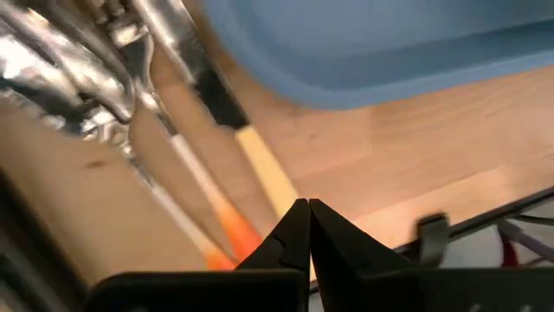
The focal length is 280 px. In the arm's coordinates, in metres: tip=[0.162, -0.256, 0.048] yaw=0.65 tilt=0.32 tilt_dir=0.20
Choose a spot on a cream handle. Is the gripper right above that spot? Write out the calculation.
Cream handle: pixel (264, 174)
Going straight down, the gripper lands at: (272, 154)
Offset right in the image ≈ -0.006 m
Offset up in the image ≈ -0.011 m
Image right, in the arm's axes = (cos(yaw), sin(yaw)) = (cos(0.65), sin(0.65)) = (0.796, 0.605)
Image up, in the arm's axes = (-sin(yaw), cos(yaw)) = (-0.605, 0.796)
Move = offset right × image right + offset up × image up = -0.006 × (0.796, 0.605) + (-0.011) × (-0.605, 0.796) = (0.002, -0.012) m
Goal = tip + move = (0.162, -0.256) + (0.002, -0.012) = (0.164, -0.268) m
Distance to move = √(0.002² + (-0.012)²) = 0.012 m
Lined up (within 0.02 m)? 0.012 < 0.02, so yes
